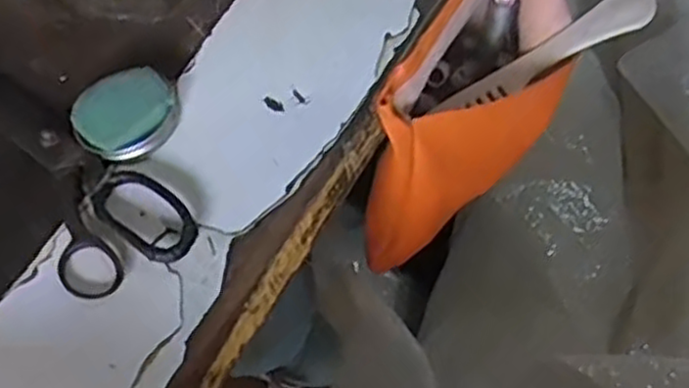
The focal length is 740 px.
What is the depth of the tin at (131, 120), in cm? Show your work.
Edges: (69, 113), (180, 113)
Actual size ~ 5.8 cm
Apparent size = 180 - 69 = 111 px
Distance = focal length * actual size / apparent size = 740 * 5.8 / 111 = 38.7 cm
